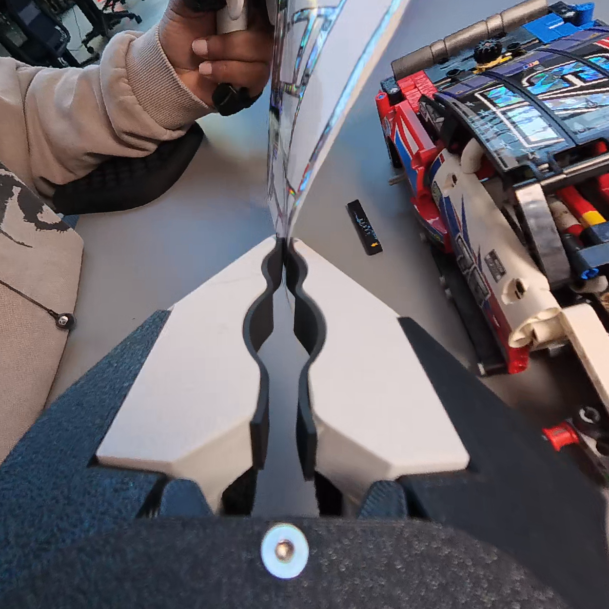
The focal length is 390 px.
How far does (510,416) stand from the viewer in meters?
0.075

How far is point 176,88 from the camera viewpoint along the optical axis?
31.6cm

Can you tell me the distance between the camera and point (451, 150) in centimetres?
18.1

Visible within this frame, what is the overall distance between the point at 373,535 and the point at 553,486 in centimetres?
3.1

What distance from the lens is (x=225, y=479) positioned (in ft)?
0.241

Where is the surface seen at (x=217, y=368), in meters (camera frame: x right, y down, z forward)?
(-0.018, 0.013, 0.081)

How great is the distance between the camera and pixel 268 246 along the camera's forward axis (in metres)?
0.122

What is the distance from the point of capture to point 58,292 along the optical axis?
11.77 inches

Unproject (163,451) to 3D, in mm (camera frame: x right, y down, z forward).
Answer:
(-24, 24, 66)

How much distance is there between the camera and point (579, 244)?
5.32 inches

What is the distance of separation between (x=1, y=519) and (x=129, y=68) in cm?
36.9

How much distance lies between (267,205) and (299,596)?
26.9cm

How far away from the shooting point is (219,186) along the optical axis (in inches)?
13.03

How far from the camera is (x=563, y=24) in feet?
0.672

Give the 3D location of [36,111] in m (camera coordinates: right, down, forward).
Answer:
(-0.270, -0.195, 0.366)

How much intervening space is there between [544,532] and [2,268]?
33.4 cm

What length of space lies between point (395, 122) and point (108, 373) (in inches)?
8.01
